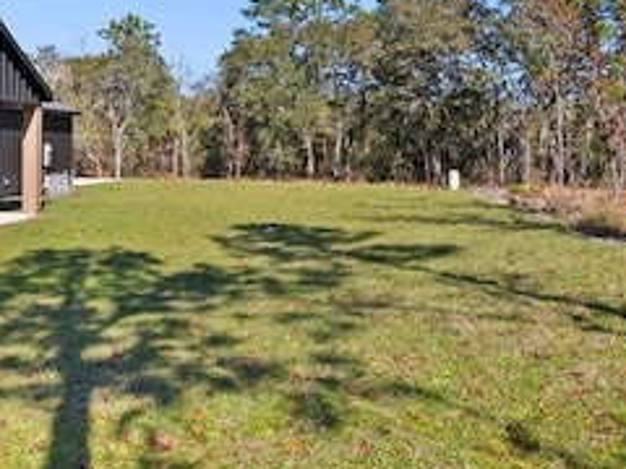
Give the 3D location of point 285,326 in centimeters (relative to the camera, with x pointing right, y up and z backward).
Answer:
(-22, -71, -607)

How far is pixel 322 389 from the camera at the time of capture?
460 centimetres

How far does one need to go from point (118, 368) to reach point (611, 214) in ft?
40.5

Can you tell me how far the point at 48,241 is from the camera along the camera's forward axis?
10.7m

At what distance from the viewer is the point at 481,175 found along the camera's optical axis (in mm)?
33333

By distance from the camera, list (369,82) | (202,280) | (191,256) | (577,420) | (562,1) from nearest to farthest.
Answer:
(577,420) → (202,280) → (191,256) → (562,1) → (369,82)

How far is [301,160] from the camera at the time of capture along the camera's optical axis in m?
36.4

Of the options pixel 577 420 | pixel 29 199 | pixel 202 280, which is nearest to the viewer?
pixel 577 420

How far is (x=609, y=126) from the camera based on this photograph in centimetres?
1993

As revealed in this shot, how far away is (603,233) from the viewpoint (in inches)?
515

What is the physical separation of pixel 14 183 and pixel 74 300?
502 inches

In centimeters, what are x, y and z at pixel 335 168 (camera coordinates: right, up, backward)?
(99, 316, -3538)

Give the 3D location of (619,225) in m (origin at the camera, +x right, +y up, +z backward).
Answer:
(5.32, 0.19, -13.52)

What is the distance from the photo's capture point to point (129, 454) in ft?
11.8

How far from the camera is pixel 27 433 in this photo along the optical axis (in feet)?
12.5

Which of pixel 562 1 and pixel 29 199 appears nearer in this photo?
pixel 29 199

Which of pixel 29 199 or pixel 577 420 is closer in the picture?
pixel 577 420

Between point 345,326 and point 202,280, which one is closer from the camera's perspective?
point 345,326

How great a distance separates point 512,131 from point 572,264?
78.6 ft

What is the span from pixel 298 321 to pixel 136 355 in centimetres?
151

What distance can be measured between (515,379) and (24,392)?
115 inches

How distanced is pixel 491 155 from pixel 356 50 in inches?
297

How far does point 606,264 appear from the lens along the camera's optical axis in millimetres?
9334
